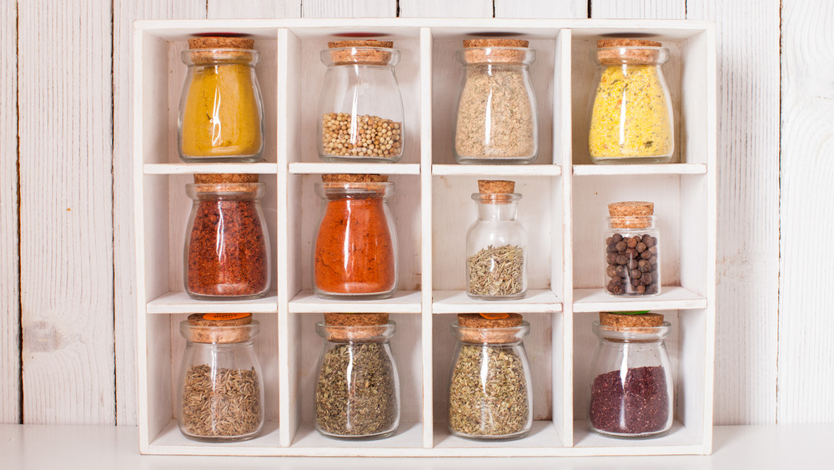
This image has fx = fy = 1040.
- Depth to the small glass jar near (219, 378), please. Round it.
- It's 68 centimetres away.
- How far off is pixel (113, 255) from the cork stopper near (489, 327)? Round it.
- Best guess: 27 centimetres.
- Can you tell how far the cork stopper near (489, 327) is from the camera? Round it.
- Its depth is about 67 centimetres.
